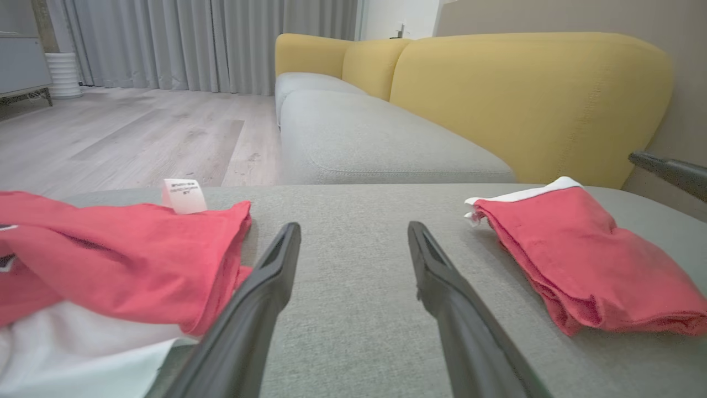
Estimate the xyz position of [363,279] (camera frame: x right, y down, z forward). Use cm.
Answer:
(0.8, 5.6, 21.6)

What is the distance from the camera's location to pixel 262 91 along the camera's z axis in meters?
3.242

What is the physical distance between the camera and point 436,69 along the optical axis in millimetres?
1123

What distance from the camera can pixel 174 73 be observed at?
2.915m

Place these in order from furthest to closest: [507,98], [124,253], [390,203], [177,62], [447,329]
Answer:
[177,62] > [507,98] > [390,203] > [124,253] > [447,329]

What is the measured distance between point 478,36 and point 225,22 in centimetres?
295.4

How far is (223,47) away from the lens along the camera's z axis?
2.923 metres

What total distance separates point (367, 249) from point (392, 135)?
51.6 cm

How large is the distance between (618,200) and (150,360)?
68.0cm

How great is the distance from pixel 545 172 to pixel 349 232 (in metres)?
0.654

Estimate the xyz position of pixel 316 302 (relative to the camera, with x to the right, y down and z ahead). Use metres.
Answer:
(-0.027, 0.066, 0.194)

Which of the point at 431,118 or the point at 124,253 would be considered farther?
the point at 431,118

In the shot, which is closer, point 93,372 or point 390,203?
point 93,372

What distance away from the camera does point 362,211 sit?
318 mm

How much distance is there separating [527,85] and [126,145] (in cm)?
184.7

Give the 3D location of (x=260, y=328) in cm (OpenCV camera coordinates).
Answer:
(-2.3, 3.0, 6.7)

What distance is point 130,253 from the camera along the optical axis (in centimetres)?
15.5

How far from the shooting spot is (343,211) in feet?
1.028

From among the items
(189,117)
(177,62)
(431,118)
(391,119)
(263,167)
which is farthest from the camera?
(177,62)

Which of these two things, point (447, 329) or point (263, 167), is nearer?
point (447, 329)

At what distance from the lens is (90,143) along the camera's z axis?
1.381 meters

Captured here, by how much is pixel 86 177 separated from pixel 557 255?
5.081ft

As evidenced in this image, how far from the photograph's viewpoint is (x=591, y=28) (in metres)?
0.816
